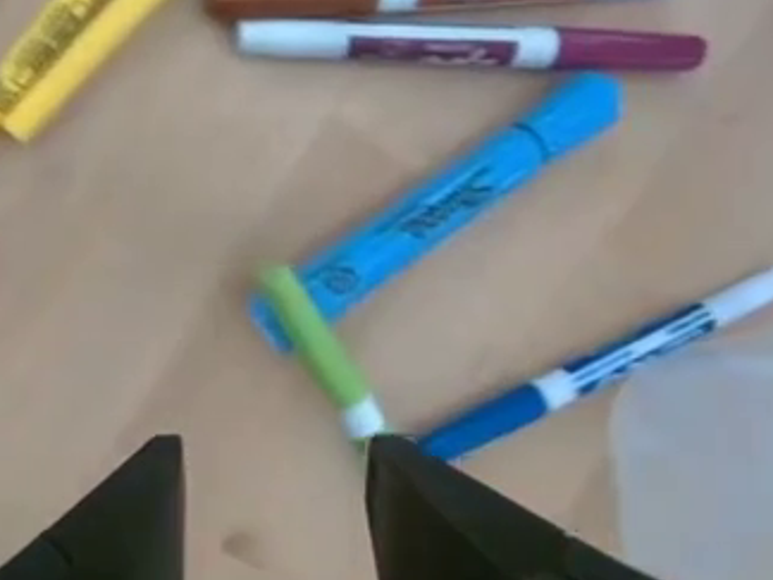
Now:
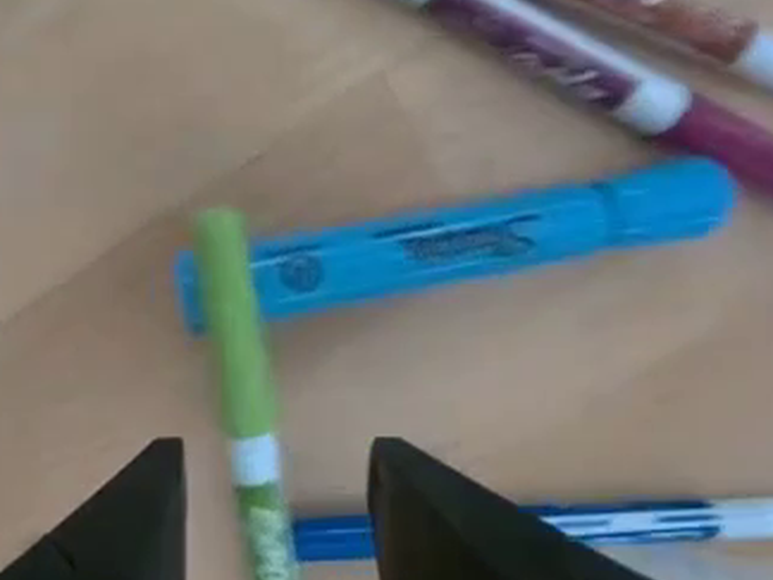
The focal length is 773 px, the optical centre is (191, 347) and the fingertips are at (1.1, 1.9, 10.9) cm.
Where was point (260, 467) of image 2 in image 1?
[365, 422]
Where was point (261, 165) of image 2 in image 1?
[277, 215]
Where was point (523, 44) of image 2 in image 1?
[423, 51]
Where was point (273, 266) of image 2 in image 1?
[318, 283]
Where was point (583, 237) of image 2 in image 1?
[525, 167]
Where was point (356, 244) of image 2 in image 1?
[370, 243]
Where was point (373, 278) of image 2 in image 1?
[393, 261]
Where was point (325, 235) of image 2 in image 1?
[344, 243]
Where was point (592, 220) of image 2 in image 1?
[528, 152]
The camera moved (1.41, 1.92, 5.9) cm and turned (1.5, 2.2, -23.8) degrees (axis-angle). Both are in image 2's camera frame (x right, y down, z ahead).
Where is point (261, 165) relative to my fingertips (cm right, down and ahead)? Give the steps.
Same point in image 1: (277, 215)
Lens distortion: small
Without the rotation = (277, 215) rotated by (-1.5, -2.2, 23.8) degrees = (289, 275)
Parallax in y = 275 − 165 = 110 px
Pixels from centre = 275 − 347 = -72 px
Depth = (focal length × move down − pixels from centre × move ahead) / parallax = (773 × 1.92 − (-72) × 5.9) / 110 = (1484.16 − (-424.8)) / 110 = 1908.96 / 110 = 17.4 cm
Right of the camera = (x − centre x) × depth / focal length = (261 − 191) × 17.4 / 773 = 1.6 cm
Down from the camera = (y − centre y) × depth / focal length = (165 − 347) × 17.4 / 773 = -4.1 cm
From the fingertips = (right, down, depth) − fingertips = (1.6, -4.1, 17.4) − (1.1, 1.9, 10.9) = (0.5, -6.0, 6.5) cm
Between the fingers? no
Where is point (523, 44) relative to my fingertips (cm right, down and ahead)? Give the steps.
Same point in image 1: (423, 51)
Lens distortion: small
Without the rotation = (423, 51) rotated by (-1.5, -2.2, 23.8) degrees = (483, 187)
Parallax in y = 187 − 44 = 143 px
Pixels from centre = 187 − 347 = -160 px
Depth = (focal length × move down − pixels from centre × move ahead) / parallax = (773 × 1.92 − (-160) × 5.9) / 143 = (1484.16 − (-944)) / 143 = 2428.16 / 143 = 17.0 cm
Right of the camera = (x − centre x) × depth / focal length = (523 − 191) × 17.0 / 773 = 7.3 cm
Down from the camera = (y − centre y) × depth / focal length = (44 − 347) × 17.0 / 773 = -6.7 cm
From the fingertips = (right, down, depth) − fingertips = (7.3, -6.7, 17.0) − (1.1, 1.9, 10.9) = (6.2, -8.6, 6.1) cm
Between the fingers? no
